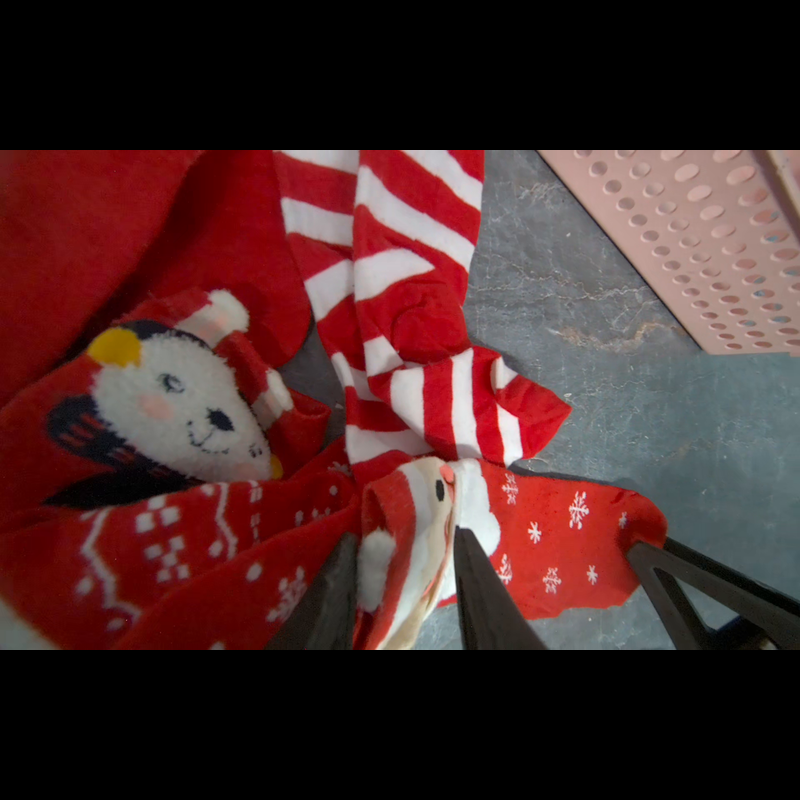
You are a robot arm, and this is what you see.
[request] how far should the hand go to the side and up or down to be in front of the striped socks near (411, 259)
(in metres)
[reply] Right 0.004 m, up 0.081 m.
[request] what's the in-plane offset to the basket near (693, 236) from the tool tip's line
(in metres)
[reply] Right 0.183 m, up 0.091 m.
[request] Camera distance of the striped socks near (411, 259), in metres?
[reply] 0.126 m.
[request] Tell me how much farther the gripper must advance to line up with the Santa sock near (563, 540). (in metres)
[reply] 0.064 m.
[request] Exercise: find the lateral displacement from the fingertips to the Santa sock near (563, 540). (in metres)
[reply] Right 0.108 m.
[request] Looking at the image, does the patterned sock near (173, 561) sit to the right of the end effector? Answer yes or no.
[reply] No.
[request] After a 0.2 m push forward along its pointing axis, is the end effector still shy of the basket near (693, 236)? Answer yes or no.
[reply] No.
